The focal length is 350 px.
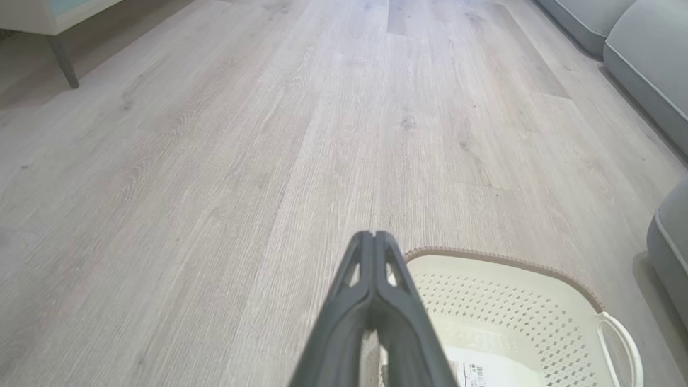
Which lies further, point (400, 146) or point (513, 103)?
point (513, 103)

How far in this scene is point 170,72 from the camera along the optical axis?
106.6 cm

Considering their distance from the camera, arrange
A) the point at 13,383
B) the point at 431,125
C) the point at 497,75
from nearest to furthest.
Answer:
1. the point at 13,383
2. the point at 431,125
3. the point at 497,75

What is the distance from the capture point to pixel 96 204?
695 millimetres

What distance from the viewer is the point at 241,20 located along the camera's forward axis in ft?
4.603

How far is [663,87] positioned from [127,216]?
170.0cm

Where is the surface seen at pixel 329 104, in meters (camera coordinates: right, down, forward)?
(-0.043, -0.263, 1.034)

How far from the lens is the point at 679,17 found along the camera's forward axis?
1.138 m

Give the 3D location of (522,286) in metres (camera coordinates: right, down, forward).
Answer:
(0.266, 0.139, 0.488)

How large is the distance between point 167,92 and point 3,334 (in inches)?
26.43

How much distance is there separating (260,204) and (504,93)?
100.9 cm

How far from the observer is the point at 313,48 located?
4.259ft

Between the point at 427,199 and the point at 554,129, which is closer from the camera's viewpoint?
the point at 427,199

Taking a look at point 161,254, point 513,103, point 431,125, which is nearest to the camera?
point 161,254

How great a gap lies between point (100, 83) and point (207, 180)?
0.507m

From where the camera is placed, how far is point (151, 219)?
26.77 inches

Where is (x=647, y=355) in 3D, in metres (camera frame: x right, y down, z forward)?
(0.543, 0.293, 0.544)

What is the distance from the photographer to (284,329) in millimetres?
546

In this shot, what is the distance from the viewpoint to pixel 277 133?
0.904m

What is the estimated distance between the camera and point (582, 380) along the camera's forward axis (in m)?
0.424

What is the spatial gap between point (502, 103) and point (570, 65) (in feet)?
2.314

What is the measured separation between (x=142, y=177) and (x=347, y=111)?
0.540 m

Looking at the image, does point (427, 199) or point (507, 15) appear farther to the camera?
point (507, 15)
